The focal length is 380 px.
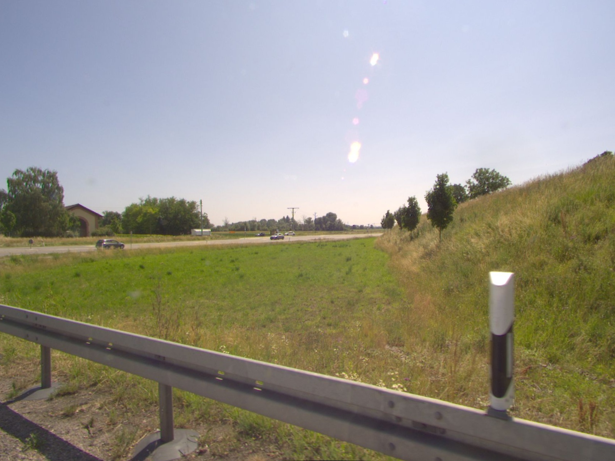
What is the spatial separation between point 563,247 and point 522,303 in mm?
2548

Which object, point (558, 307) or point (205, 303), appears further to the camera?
point (205, 303)

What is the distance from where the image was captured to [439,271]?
18937 mm

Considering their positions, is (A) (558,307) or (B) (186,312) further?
(B) (186,312)

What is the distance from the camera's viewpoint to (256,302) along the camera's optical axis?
1882 cm

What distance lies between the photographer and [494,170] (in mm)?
67648

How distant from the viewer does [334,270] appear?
3273 cm

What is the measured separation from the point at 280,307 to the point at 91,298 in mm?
10599

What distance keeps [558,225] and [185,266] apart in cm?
3048

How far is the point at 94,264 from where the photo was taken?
39003 millimetres

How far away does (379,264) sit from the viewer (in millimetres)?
37334

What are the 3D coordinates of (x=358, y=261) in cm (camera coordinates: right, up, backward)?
(526, -312, -3893)

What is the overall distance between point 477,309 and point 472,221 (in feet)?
51.6

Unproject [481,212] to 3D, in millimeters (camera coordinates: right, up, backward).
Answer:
(13329, 1354, -28346)

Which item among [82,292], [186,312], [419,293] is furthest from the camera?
[82,292]

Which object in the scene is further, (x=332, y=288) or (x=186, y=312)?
(x=332, y=288)

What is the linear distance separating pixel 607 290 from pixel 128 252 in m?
49.6

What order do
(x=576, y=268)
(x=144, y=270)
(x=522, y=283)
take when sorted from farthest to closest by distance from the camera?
(x=144, y=270) → (x=522, y=283) → (x=576, y=268)

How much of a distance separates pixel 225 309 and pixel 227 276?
12.0 metres

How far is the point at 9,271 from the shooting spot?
98.2 ft

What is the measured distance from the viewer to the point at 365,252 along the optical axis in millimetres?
53819

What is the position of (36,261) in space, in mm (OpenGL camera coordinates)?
(-25756, -2892, -37093)

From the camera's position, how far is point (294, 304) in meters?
18.2
